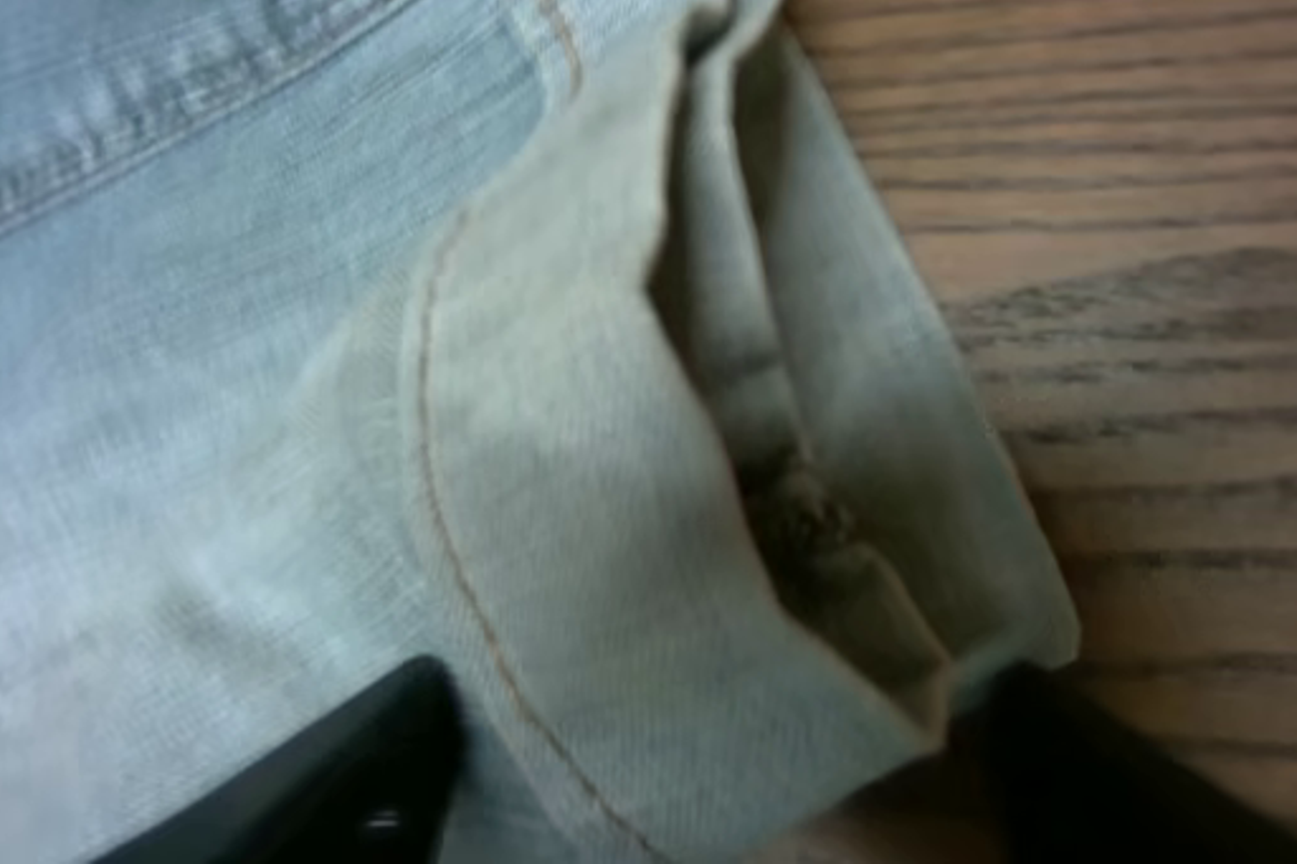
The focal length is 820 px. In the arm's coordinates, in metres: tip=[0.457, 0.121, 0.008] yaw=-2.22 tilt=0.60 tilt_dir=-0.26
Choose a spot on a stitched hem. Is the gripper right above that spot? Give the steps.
Stitched hem: at (8, 193)
Going straight down, the gripper lands at: (717, 706)
Error right in the picture ≈ -0.148 m
Error up in the picture ≈ 0.082 m
Picture right, in the arm's axes = (cos(yaw), sin(yaw)) = (cos(-2.22), sin(-2.22)) = (-0.605, -0.797)
Picture up, in the arm's axes = (-sin(yaw), cos(yaw)) = (0.797, -0.605)
Move = error right × picture right + error up × picture up = -0.148 × (-0.605, -0.797) + 0.082 × (0.797, -0.605) = (0.155, 0.068) m
New position = tip + move = (0.457, 0.121) + (0.155, 0.068) = (0.612, 0.189) m
Distance to move = √(0.155² + 0.068²) = 0.169 m
Lined up (within 0.02 m)? 0.169 ≥ 0.02, so no
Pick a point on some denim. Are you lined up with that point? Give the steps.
Denim: at (335, 206)
Going straight down, the gripper lands at: (717, 706)
Error right in the picture ≈ -0.071 m
Error up in the picture ≈ 0.073 m
Picture right, in the arm's axes = (cos(yaw), sin(yaw)) = (cos(-2.22), sin(-2.22)) = (-0.605, -0.797)
Picture up, in the arm's axes = (-sin(yaw), cos(yaw)) = (0.797, -0.605)
Move = error right × picture right + error up × picture up = -0.071 × (-0.605, -0.797) + 0.073 × (0.797, -0.605) = (0.101, 0.012) m
New position = tip + move = (0.457, 0.121) + (0.101, 0.012) = (0.558, 0.133) m
Distance to move = √(0.101² + 0.012²) = 0.102 m
Lined up (within 0.02 m)? 0.102 ≥ 0.02, so no
